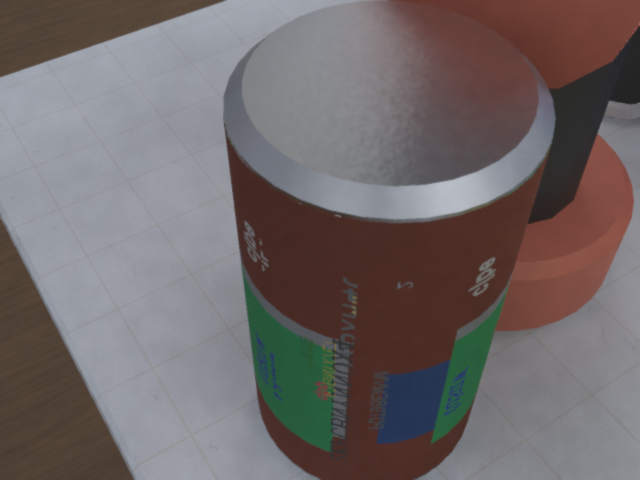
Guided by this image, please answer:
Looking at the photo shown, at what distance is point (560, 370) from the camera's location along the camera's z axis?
9.85 inches

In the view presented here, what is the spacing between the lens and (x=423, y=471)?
0.720ft

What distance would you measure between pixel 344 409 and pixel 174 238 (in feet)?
0.409

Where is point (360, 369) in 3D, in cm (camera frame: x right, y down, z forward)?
(0.9, 2.9, 17.1)

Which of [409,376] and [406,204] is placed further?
[409,376]

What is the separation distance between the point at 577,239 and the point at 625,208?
2.4cm

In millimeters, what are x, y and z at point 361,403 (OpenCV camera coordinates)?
(10, 39, 183)

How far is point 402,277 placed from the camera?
14.6 cm

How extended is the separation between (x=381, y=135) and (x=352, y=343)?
47 mm

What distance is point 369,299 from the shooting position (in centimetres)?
15.2

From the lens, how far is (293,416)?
202mm

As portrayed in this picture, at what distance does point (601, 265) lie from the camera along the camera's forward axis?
9.70 inches

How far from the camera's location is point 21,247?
28.6cm

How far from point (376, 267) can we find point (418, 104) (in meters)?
0.032

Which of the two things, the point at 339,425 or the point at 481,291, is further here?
the point at 339,425

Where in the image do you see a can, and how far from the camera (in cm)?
[379,225], 13.5 cm

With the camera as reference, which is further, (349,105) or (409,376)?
(409,376)

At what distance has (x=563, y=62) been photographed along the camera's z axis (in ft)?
0.584
